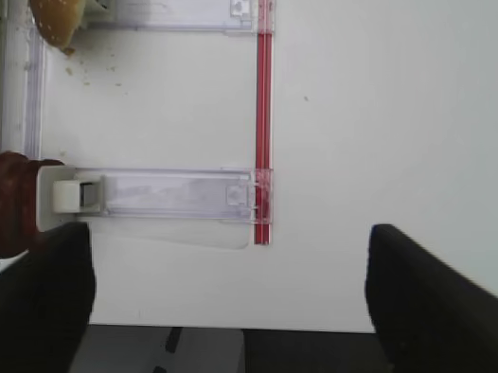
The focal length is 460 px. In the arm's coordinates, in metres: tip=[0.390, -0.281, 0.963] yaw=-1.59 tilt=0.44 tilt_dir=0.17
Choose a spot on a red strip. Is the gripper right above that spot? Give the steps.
Red strip: pixel (262, 132)
Where the gripper would land: (254, 195)
Offset right in the image ≈ 0.006 m
Offset up in the image ≈ 0.044 m
Image right, in the arm's axes = (cos(yaw), sin(yaw)) = (cos(-1.59), sin(-1.59)) = (-0.019, -1.000)
Image up, in the arm's axes = (-sin(yaw), cos(yaw)) = (1.000, -0.019)
Move = offset right * image right + offset up * image up = 0.006 * (-0.019, -1.000) + 0.044 * (1.000, -0.019) = (0.044, -0.007) m
New position = tip + move = (0.390, -0.281) + (0.044, -0.007) = (0.434, -0.288) m
Length of the move = sqrt(0.044^2 + (-0.007)^2) = 0.045 m
Lined up (within 0.02 m)? 0.045 >= 0.02, so no
